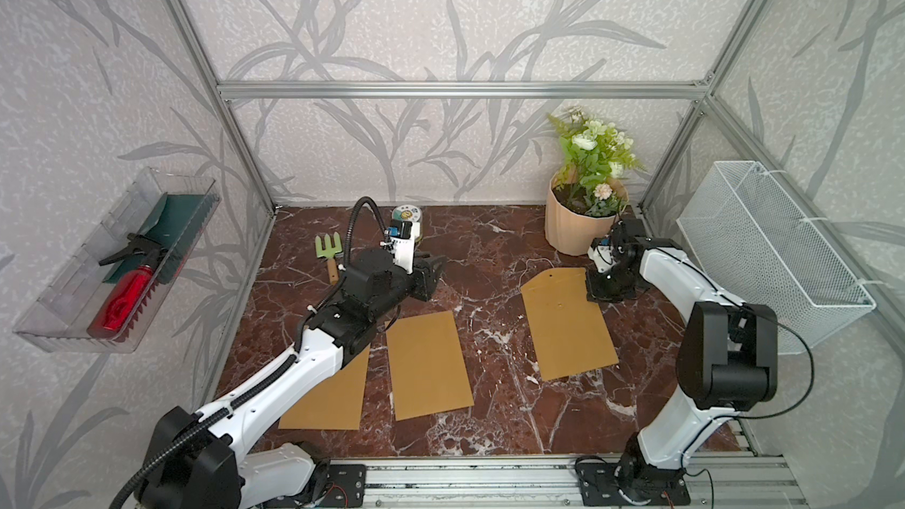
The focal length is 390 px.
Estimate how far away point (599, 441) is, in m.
0.809
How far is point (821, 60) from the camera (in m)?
0.705
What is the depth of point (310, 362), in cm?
51.6
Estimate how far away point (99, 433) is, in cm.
66.2
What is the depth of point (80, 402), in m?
0.628
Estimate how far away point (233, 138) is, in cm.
103.3
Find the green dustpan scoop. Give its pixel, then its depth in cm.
(178, 212), 77.0 cm
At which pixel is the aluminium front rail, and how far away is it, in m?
(722, 488), 0.754 m
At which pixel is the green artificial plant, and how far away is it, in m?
(597, 157), 0.928 m
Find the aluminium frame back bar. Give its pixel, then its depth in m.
(698, 89), 0.953 m
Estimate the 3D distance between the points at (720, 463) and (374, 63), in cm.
112.7
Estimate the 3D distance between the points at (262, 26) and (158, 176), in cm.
39.3
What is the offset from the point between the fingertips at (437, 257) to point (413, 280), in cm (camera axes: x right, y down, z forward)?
-4.2, 3.5, -8.6
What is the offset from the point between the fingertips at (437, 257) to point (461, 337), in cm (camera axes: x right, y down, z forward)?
5.6, 19.9, 16.9
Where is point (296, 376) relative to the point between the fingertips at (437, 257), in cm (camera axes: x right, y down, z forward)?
-17.6, 13.6, -28.0
